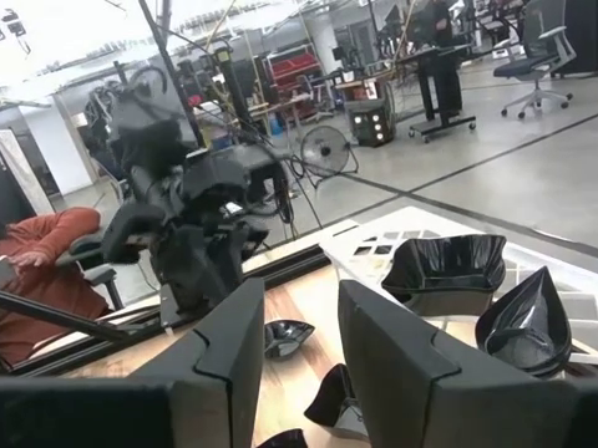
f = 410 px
| 3D distance between the point at (485, 19) and the point at (521, 148) (feet) | 6.3 |
| estimated depth of the point at (510, 284) (feet) | 1.2 |
| direct distance the point at (237, 410)–the point at (462, 152) (feet) | 13.6 |
| farther from camera (the point at (485, 19) vs the point at (401, 381)) | point at (485, 19) |
| range to the point at (237, 410) (feet) | 0.2 |
| measured distance the point at (510, 284) to the point at (401, 381) (feet) | 1.1 |
| the point at (462, 152) depth (feet) | 12.7 |
| the point at (521, 148) depth (from camera) (feet) | 11.9 |
